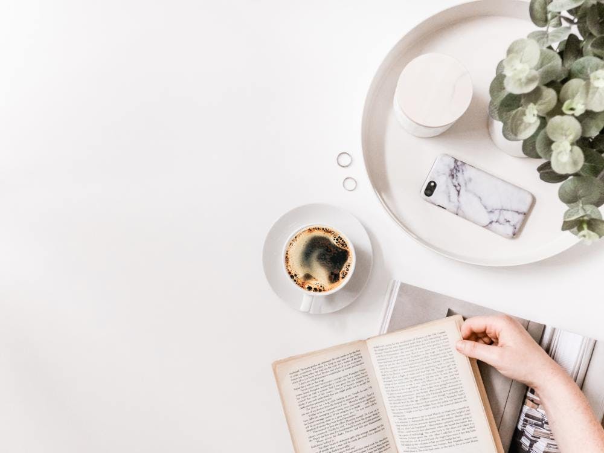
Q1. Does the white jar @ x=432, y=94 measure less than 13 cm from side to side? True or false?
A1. true

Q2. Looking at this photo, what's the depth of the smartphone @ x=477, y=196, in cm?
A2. around 85.8 cm

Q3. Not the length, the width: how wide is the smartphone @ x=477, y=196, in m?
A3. around 0.065 m

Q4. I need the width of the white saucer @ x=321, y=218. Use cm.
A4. around 14.4 cm

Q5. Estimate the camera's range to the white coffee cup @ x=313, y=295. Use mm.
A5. around 857 mm

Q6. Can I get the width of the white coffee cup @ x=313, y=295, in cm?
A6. around 9.1 cm

